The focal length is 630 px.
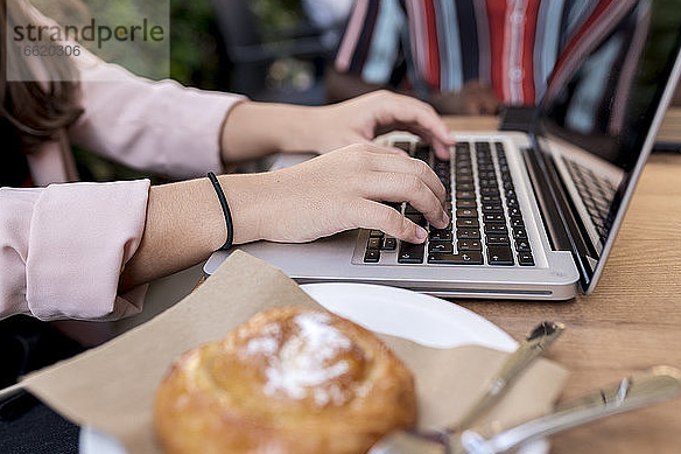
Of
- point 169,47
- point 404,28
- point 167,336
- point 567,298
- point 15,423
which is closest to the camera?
point 167,336

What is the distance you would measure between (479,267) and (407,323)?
11 cm

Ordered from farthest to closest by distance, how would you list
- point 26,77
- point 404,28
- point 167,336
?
point 404,28 > point 26,77 > point 167,336

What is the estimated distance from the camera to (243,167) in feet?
3.30

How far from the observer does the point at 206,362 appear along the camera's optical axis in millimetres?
382

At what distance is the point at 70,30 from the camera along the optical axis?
110cm

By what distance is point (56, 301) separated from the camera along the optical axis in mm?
550

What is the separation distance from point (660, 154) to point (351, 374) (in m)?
0.73

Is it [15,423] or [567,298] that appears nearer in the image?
[567,298]

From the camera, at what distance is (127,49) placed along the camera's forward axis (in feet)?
6.02

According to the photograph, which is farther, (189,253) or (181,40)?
(181,40)

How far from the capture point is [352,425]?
0.33 meters

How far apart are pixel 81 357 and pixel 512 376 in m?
0.27

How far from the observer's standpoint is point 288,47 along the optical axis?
2405mm

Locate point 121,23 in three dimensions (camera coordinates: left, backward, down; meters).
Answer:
(0.59, -1.73, -0.55)

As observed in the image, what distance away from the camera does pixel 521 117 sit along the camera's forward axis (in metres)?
1.05

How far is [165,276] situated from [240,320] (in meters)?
0.19

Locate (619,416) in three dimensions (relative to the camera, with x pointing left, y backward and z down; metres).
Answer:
(-0.17, -0.39, 0.12)

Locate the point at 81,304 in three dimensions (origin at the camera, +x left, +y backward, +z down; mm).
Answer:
(225, -552, 67)

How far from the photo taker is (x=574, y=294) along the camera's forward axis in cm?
53

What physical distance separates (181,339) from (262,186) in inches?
8.7

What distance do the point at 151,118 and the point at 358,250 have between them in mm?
530

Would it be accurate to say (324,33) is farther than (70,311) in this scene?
Yes
